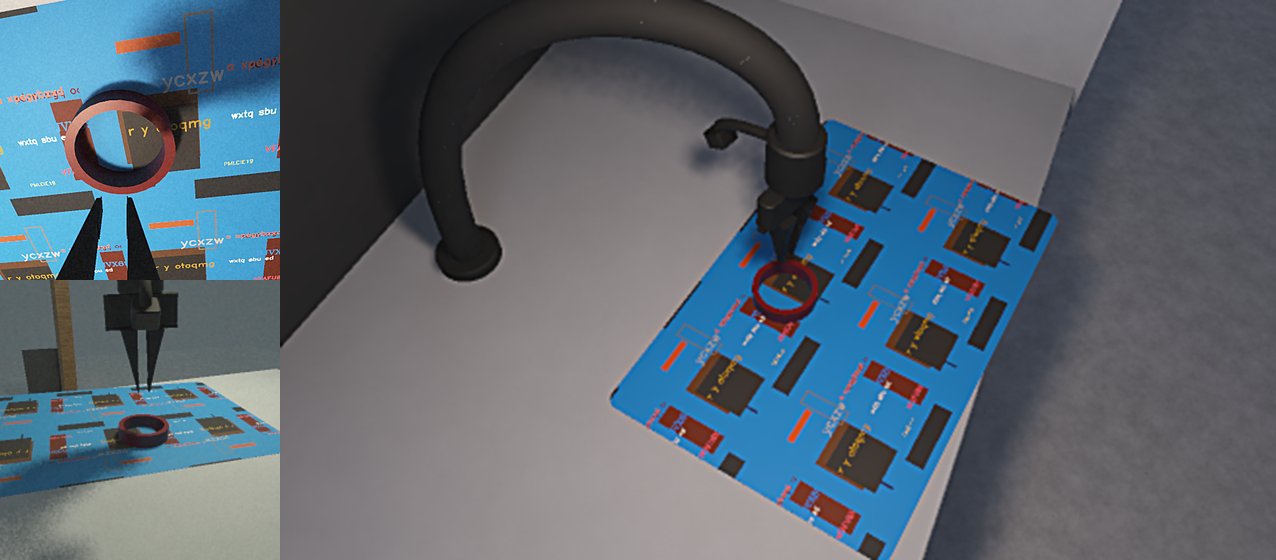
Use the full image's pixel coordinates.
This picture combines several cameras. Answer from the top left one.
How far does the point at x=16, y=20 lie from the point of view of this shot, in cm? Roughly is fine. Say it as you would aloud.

nineteen centimetres

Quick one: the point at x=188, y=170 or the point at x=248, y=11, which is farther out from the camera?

the point at x=188, y=170

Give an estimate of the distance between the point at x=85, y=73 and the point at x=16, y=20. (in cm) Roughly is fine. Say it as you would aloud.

six centimetres

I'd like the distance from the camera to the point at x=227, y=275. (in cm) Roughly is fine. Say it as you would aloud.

thirty-four centimetres

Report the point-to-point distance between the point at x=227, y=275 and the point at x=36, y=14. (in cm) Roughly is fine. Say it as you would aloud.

thirty-six centimetres

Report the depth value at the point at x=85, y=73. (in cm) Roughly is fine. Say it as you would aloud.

twenty-one centimetres

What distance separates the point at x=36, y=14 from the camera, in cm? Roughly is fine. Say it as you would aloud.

nineteen centimetres

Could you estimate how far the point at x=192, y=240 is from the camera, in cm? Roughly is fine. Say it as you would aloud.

thirty-one centimetres

